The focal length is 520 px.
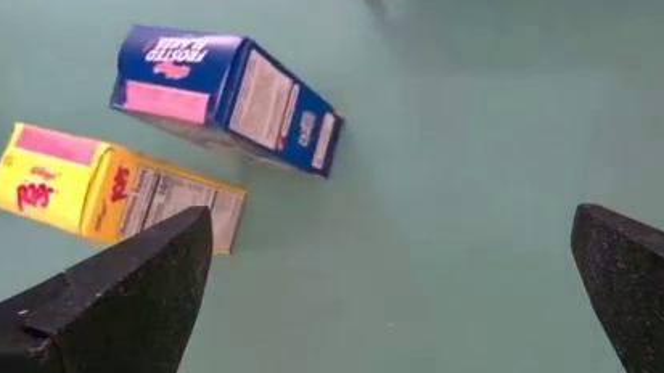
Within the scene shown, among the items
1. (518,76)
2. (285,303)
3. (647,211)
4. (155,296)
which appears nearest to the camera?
(155,296)

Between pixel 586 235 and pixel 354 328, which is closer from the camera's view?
pixel 586 235

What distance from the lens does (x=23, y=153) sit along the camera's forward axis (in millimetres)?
272

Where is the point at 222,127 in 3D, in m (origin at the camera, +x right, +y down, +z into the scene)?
(-0.047, -0.026, 0.230)

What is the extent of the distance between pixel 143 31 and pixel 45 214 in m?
0.099

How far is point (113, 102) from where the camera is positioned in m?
0.260

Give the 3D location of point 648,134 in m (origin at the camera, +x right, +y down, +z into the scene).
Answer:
(0.172, -0.028, 0.274)

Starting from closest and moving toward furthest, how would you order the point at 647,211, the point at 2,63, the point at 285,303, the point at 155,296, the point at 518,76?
1. the point at 155,296
2. the point at 647,211
3. the point at 518,76
4. the point at 285,303
5. the point at 2,63

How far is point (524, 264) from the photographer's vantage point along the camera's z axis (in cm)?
28.8

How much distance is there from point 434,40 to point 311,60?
8.7 centimetres

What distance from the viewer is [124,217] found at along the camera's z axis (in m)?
0.268

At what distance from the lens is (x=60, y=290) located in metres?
0.073

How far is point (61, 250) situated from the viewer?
16.25 inches

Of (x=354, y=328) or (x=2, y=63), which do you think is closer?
(x=354, y=328)

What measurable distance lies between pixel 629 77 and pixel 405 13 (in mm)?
142

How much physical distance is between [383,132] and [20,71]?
344mm

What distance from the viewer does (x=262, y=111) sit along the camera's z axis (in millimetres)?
254

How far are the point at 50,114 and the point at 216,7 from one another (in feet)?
0.562

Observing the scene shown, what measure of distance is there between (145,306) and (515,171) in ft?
0.838

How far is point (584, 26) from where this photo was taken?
0.295 m

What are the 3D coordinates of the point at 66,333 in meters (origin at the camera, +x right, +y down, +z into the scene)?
(-0.031, 0.017, 0.064)

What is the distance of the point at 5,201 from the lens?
0.880ft

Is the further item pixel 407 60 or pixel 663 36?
pixel 407 60
